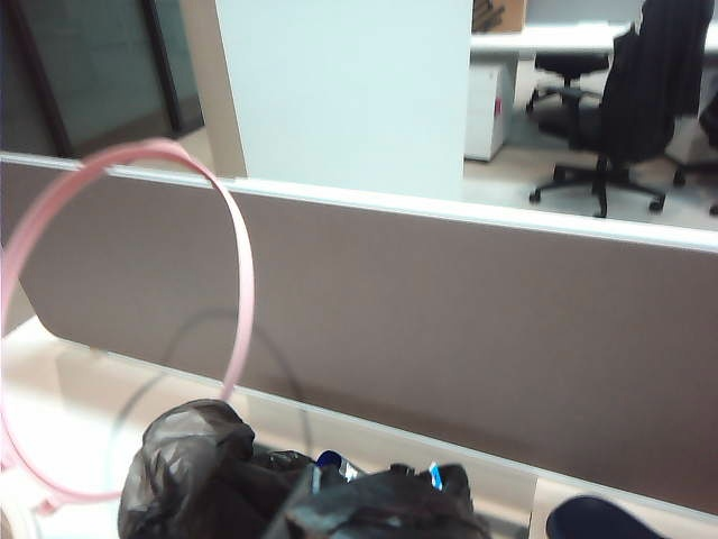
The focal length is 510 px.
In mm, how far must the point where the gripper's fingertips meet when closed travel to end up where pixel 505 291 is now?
404

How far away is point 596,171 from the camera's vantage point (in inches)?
108.30

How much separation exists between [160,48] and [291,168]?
2.454 metres

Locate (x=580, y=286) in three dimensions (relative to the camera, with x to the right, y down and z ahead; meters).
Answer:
(0.187, 0.016, 0.445)

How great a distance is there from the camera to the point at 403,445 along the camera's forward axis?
2.086 ft

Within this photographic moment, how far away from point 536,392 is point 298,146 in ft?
5.291

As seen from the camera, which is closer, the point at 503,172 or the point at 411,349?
the point at 411,349

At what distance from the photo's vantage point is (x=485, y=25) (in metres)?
3.330

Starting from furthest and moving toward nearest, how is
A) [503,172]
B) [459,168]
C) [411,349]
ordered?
[503,172] → [459,168] → [411,349]

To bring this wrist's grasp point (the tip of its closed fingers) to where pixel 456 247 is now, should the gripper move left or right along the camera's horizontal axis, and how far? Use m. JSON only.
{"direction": "right", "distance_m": 0.092}

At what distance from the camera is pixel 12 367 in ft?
2.718

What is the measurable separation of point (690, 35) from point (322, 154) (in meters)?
1.651

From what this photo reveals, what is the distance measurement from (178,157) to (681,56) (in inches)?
98.77

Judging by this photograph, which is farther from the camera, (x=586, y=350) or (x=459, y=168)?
(x=459, y=168)

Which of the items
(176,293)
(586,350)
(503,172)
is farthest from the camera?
(503,172)

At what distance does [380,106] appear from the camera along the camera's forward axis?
6.619 feet

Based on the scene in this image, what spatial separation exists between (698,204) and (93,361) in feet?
9.514

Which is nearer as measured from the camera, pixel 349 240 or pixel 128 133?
pixel 349 240

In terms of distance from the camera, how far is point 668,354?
1.475 ft

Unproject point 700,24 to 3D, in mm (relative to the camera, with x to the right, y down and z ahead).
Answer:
(1423, -1035, 2158)

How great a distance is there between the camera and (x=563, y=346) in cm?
48.5

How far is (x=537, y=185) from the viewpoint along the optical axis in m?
2.979

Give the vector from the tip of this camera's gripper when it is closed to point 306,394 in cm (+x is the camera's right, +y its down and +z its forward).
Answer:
(-6.9, 13.1, 58.3)

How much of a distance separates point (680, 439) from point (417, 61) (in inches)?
70.32

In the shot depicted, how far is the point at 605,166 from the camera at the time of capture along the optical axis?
8.918 ft

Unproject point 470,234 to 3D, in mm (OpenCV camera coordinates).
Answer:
(94, -30, 455)

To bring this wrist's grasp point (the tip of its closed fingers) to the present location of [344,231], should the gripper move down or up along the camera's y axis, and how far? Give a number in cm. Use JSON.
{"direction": "up", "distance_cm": 7.3}
